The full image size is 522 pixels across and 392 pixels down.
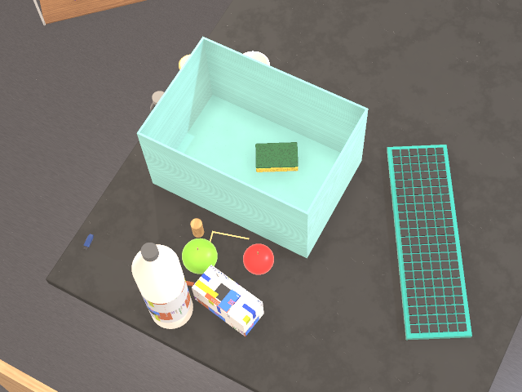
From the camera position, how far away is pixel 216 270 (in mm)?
1831

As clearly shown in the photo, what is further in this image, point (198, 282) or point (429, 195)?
point (429, 195)

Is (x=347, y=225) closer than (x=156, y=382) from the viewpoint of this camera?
Yes

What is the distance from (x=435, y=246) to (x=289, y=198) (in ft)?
1.068

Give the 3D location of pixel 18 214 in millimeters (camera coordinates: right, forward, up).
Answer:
(-795, 2997, -60)

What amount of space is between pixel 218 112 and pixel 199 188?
257 mm

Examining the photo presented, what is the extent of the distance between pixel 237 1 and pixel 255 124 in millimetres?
349

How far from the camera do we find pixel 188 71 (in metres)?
1.899

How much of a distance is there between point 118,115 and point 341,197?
1.379 meters

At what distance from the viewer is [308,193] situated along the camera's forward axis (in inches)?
77.77

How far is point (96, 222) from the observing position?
1.968 meters

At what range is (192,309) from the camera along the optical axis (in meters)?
1.872

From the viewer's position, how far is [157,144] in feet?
5.918

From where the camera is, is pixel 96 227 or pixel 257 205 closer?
pixel 257 205

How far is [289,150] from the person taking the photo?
199.4cm

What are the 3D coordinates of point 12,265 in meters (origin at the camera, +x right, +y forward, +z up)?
(-0.793, 2.919, -0.223)

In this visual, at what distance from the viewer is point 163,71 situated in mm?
3219
